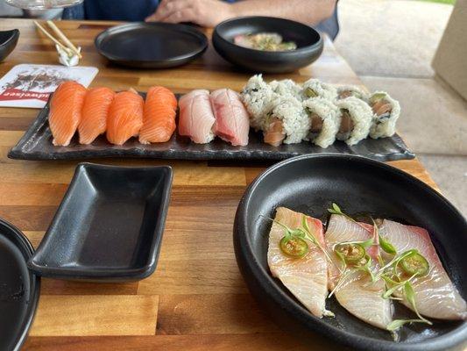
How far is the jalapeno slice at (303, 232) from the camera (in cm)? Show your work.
Edge pixels: (260, 214), (331, 260)
Physical size ≈ 6.4 cm
Size in the image = sqrt((331 - 260)^2 + (260 - 214)^2) = 85 px
Focal length ≈ 370 px
Distance = focal length * physical size / size in the image = 370 * 6.4 / 85 = 27.9 cm
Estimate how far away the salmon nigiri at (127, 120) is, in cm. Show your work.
Edge pixels: (126, 90), (122, 144)
Physical size ≈ 5.9 cm
Size in the image = sqrt((126 - 122)^2 + (144 - 90)^2) = 54 px
Distance = focal length * physical size / size in the image = 370 * 5.9 / 54 = 40.4 cm
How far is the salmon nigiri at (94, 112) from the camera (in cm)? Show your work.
Edge pixels: (101, 87), (87, 144)
Physical size ≈ 6.5 cm
Size in the image = sqrt((101 - 87)^2 + (144 - 87)^2) = 59 px
Distance = focal length * physical size / size in the image = 370 * 6.5 / 59 = 40.8 cm
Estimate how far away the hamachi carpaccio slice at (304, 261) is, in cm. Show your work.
Edge pixels: (305, 214), (313, 314)
Physical size ≈ 7.1 cm
Size in the image = sqrt((313 - 305)^2 + (314 - 214)^2) = 100 px
Distance = focal length * physical size / size in the image = 370 * 7.1 / 100 = 26.3 cm
